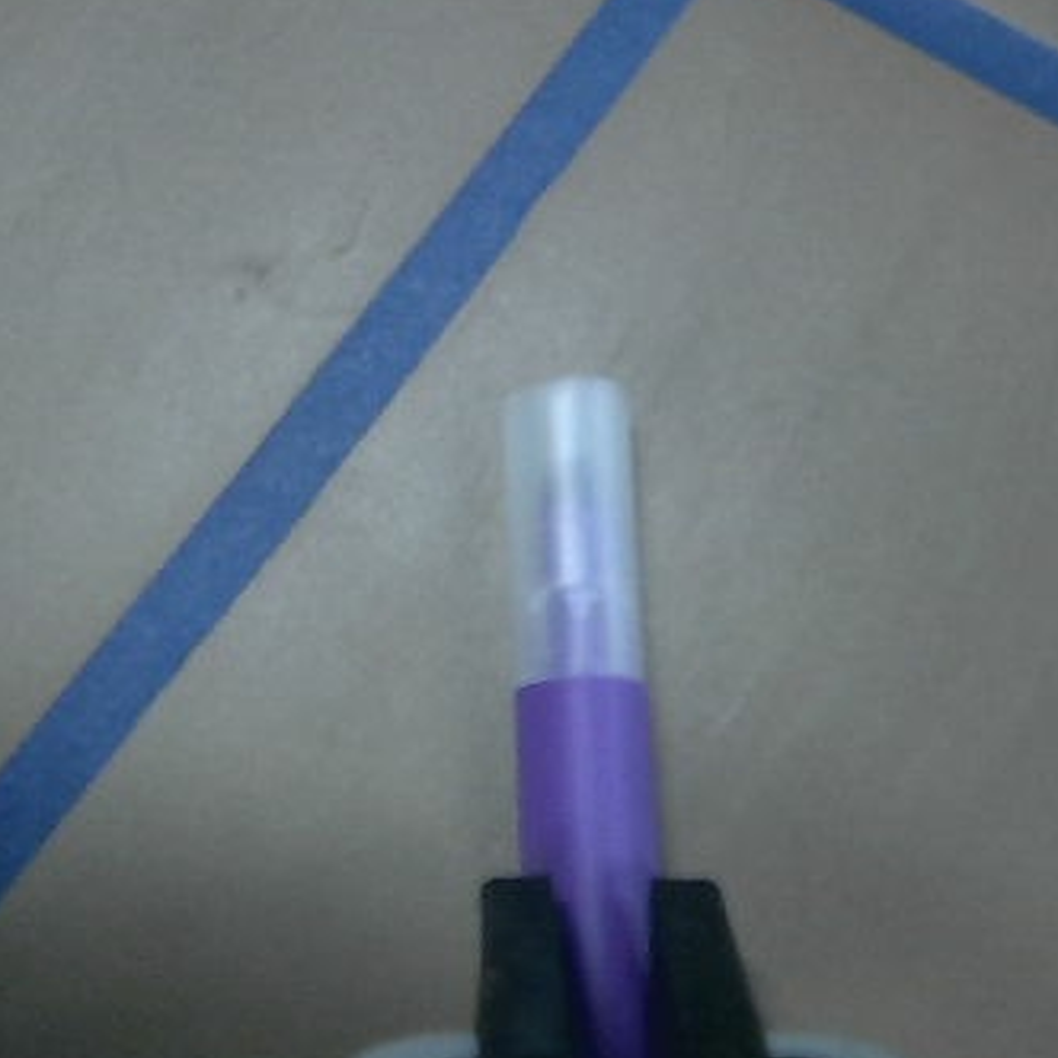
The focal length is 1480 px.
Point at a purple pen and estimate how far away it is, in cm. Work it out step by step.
Pixel: (583, 704)
Opposite edges: (520, 786), (654, 777)
Size in pixels = √((654 - 520)² + (786 - 777)²) = 134 px
Physical size ≈ 1.5 cm
Distance from the camera = focal length × physical size / size in pixels = 1480 × 1.5 / 134 = 16.6 cm
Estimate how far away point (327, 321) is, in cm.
19.3
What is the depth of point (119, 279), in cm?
19.7
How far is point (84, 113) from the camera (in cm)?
20.5
